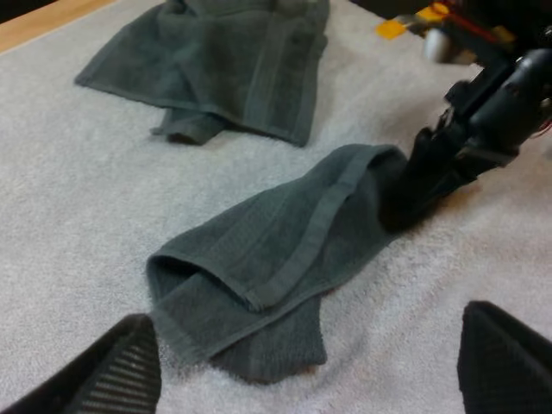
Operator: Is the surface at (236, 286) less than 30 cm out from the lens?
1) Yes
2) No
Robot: 2
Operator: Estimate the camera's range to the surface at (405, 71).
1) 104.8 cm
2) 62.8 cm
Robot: 2
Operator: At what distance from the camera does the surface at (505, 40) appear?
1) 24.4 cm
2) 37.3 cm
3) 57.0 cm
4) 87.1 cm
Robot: 2
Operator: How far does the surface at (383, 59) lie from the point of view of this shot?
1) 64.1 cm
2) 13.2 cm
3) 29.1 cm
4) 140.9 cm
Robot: 1
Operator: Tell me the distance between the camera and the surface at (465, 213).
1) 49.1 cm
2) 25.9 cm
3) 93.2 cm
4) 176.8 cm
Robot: 1
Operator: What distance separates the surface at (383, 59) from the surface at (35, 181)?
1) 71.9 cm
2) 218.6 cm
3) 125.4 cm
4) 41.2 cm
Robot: 4
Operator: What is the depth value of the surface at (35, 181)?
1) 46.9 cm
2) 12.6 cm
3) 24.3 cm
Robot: 1
